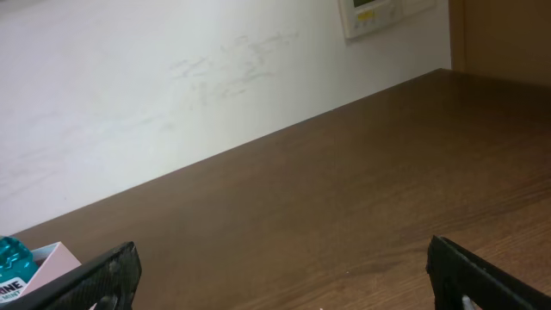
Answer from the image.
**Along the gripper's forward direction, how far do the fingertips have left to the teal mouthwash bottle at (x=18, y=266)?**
5.1 inches

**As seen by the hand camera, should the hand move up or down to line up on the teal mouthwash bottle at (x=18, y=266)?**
Down

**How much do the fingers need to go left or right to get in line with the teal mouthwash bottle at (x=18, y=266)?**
Left by 9.9 inches

